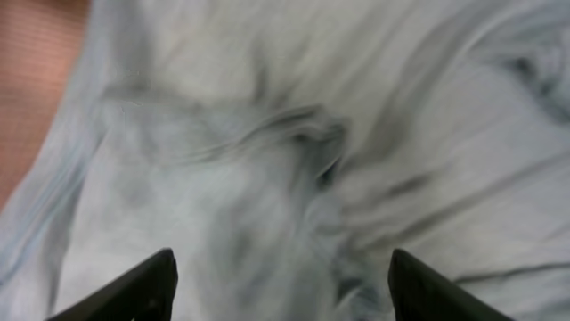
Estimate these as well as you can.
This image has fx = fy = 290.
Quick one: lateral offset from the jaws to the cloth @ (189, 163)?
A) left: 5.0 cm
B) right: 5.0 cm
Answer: A)
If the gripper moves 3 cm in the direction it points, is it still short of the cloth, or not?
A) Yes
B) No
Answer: A)
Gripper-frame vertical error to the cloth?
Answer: up: 0.4 cm
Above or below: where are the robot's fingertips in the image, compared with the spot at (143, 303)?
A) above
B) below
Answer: A)
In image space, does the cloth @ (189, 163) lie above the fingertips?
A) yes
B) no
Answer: A)
